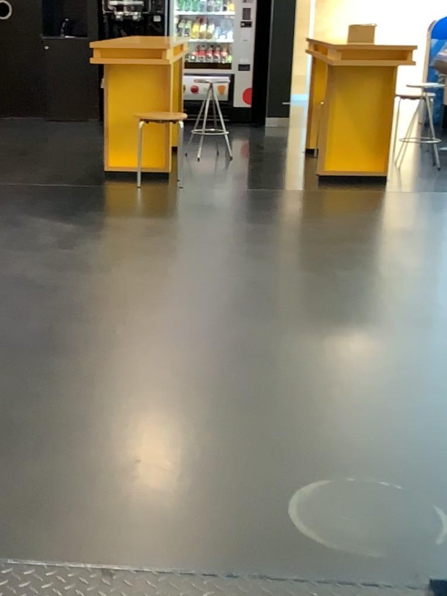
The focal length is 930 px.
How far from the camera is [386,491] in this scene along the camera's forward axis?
2205 millimetres

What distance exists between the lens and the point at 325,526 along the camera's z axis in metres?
2.04

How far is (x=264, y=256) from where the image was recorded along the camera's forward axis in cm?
432

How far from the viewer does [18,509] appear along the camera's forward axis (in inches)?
80.2

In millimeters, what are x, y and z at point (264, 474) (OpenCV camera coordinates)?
(98, 430, 2267)

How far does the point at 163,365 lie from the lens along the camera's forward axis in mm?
2948

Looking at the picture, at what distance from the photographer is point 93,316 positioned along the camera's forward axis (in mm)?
3388

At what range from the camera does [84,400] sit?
2651 mm

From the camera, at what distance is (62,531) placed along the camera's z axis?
1961 mm

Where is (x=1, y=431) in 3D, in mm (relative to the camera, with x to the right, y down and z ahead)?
(-589, 354, 2428)

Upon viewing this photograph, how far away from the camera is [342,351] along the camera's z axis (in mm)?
3122
